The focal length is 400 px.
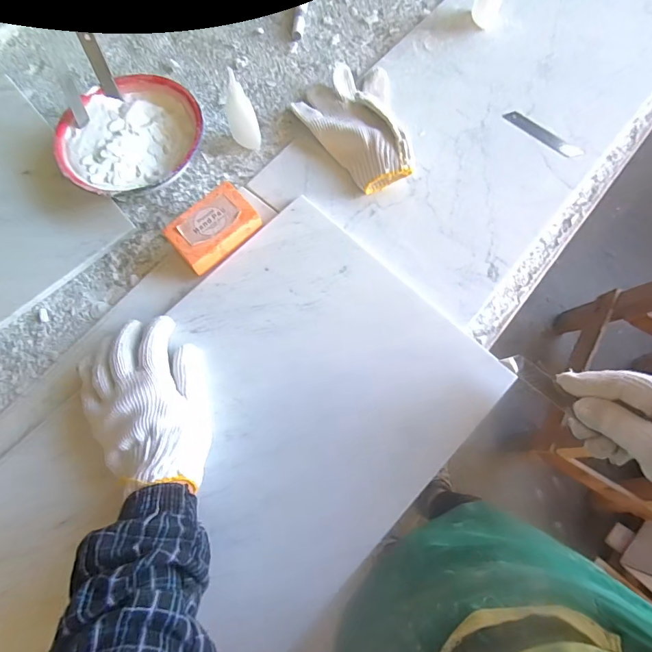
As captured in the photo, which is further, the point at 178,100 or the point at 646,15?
the point at 646,15

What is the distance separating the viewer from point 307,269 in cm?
43.5

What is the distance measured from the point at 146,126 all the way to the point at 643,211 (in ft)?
5.097

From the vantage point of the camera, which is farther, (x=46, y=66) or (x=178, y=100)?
(x=46, y=66)

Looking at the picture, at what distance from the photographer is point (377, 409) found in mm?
393

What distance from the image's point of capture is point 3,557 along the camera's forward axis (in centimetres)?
36.8

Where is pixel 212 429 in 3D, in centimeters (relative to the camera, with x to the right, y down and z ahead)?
(-10.7, 9.8, 38.0)

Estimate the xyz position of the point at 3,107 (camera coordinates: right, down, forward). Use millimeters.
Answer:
(-409, -277, 511)

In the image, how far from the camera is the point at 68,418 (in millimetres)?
399

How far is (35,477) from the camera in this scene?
0.390 meters

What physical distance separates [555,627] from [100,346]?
44.1cm

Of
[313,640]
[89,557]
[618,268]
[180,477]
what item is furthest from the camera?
[618,268]

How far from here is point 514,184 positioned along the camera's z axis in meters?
0.473

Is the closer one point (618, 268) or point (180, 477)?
point (180, 477)

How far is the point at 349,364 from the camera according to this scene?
1.321 feet

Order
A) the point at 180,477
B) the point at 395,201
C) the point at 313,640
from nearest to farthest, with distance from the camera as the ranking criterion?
the point at 180,477
the point at 395,201
the point at 313,640

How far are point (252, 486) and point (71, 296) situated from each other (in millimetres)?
293

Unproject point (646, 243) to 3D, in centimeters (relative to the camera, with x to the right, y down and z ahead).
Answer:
(106.0, -27.3, 133.2)

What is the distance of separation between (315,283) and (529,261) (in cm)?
24.5

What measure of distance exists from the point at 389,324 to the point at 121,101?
16.43 inches

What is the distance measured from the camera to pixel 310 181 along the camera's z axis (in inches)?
18.82

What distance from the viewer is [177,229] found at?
0.428 meters

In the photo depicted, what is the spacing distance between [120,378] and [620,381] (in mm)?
425
